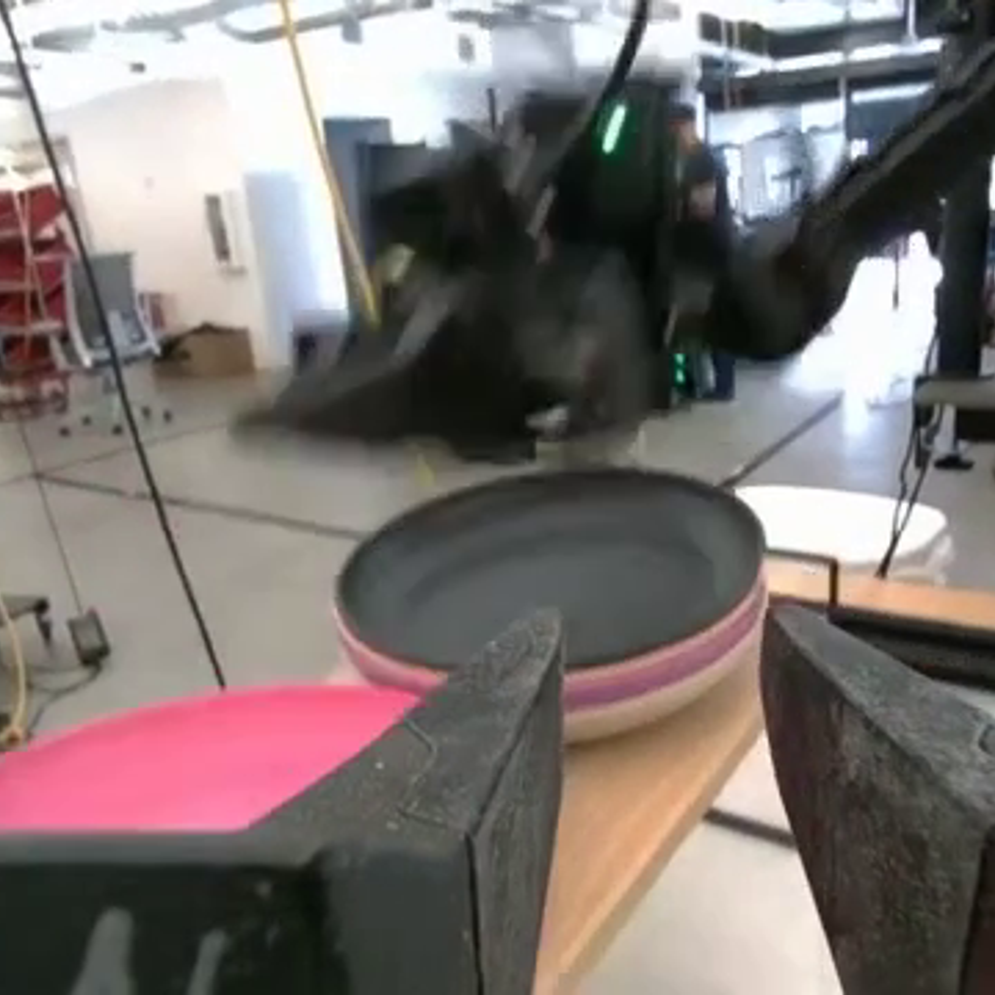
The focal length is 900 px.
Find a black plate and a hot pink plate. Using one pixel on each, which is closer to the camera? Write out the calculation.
Black plate: at (626, 548), depth ≈ 44.5 cm
Hot pink plate: at (189, 764), depth ≈ 31.1 cm
Depths: 31.1 < 44.5
Closer: hot pink plate
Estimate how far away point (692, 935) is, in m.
0.459
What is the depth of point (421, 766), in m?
0.067
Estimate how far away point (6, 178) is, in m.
4.848
